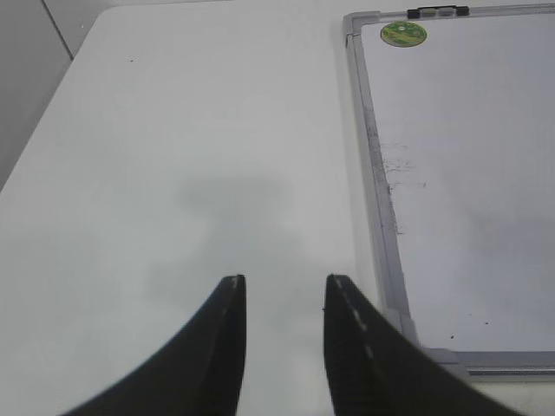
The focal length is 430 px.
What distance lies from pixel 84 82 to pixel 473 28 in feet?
1.613

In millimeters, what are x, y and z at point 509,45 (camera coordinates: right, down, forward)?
(278, -177, 515)

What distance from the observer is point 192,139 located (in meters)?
0.453

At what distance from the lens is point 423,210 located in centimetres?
37.1

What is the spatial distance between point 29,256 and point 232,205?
0.178 m

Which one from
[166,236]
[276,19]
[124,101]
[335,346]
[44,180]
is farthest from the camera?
[276,19]

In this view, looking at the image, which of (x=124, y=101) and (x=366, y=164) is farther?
(x=124, y=101)

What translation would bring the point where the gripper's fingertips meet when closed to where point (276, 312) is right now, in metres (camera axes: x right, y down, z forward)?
(-0.004, 0.055, 0.202)

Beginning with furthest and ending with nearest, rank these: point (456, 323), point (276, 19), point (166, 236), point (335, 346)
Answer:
point (276, 19) → point (166, 236) → point (456, 323) → point (335, 346)

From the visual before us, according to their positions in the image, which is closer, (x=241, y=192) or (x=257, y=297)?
(x=257, y=297)

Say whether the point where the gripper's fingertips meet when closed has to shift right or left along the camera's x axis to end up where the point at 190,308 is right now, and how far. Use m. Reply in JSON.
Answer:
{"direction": "left", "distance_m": 0.070}

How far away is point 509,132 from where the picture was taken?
0.423 metres

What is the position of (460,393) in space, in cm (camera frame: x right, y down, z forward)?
(2.8, 3.1, 6.7)

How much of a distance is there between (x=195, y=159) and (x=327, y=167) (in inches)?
5.26

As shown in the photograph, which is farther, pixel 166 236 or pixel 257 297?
pixel 166 236

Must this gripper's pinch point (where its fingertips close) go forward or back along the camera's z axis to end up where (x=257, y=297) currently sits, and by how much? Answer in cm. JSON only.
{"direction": "forward", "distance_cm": 21.1}

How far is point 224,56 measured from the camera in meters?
0.550

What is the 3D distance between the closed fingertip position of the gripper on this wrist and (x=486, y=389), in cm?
22.8

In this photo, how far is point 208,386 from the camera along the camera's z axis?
2.70 inches

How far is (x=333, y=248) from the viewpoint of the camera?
0.355 metres

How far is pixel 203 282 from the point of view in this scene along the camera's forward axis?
0.343m

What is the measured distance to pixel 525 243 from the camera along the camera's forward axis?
34.4 centimetres

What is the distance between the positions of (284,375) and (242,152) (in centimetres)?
22.3

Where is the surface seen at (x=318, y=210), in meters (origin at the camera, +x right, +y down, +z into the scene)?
(0.037, 0.015, 0.381)

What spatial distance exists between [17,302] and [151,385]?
0.336 meters

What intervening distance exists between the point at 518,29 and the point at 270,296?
46.4 centimetres

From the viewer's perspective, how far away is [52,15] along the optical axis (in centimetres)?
59.8
